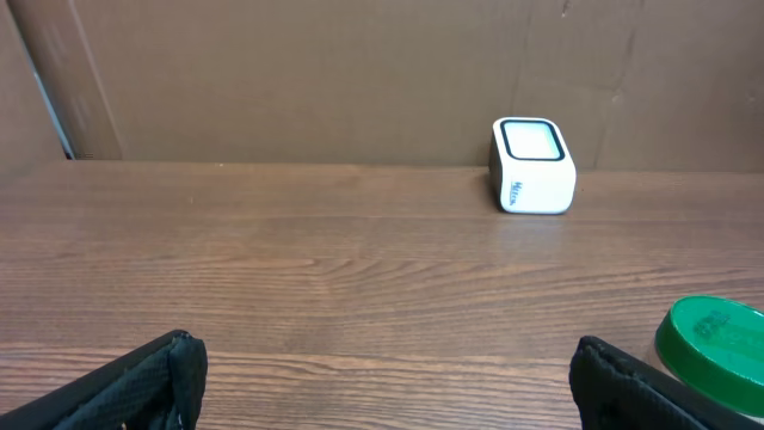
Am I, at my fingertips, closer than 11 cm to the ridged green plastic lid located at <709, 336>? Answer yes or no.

No.

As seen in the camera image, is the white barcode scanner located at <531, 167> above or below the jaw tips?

In the camera image, the white barcode scanner located at <531, 167> is above the jaw tips.

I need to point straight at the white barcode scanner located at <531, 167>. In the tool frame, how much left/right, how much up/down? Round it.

Go 18 cm right and 8 cm down.

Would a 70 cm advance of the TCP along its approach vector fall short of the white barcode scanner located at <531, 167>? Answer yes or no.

No.

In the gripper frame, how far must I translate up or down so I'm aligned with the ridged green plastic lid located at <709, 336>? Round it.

It's 8 cm down in the gripper's frame.

